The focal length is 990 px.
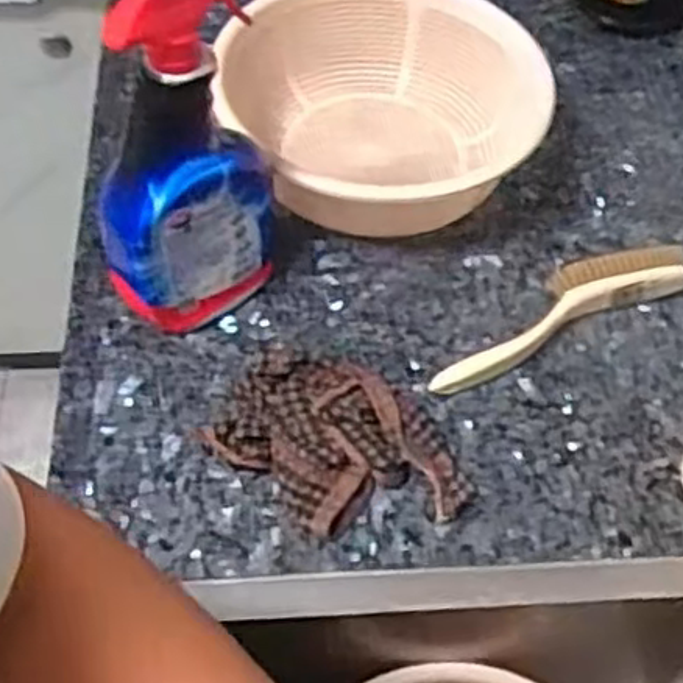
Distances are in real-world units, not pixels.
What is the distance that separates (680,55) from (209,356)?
0.58 m

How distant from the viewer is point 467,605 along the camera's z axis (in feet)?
2.10

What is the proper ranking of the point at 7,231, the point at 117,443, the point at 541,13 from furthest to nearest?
the point at 7,231, the point at 541,13, the point at 117,443

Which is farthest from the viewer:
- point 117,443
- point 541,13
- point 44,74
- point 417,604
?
point 44,74

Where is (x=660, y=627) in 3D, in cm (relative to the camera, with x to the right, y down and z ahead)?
(21.8, 19.5, 66.6)

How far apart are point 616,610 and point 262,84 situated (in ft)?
1.76

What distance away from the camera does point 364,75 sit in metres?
0.91

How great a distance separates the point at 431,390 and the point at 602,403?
130 millimetres

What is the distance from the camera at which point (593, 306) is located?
2.552 feet

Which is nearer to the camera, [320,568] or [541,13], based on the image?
[320,568]

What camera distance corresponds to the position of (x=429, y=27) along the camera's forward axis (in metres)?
0.91

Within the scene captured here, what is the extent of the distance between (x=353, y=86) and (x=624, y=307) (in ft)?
1.08

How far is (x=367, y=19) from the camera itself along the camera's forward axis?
895 mm

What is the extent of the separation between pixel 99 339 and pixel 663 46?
641mm

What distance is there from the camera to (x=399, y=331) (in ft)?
2.51

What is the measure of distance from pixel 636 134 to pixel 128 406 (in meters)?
0.54

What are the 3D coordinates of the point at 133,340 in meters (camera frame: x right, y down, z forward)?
(-0.158, 0.000, 0.755)

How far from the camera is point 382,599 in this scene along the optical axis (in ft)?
2.09

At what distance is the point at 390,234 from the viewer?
82.0 cm

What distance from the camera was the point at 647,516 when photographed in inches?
26.80

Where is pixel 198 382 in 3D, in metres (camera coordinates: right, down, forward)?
(-0.105, 0.031, 0.732)

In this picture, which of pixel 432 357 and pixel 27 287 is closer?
pixel 432 357

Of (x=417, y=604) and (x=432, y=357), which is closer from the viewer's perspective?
(x=417, y=604)
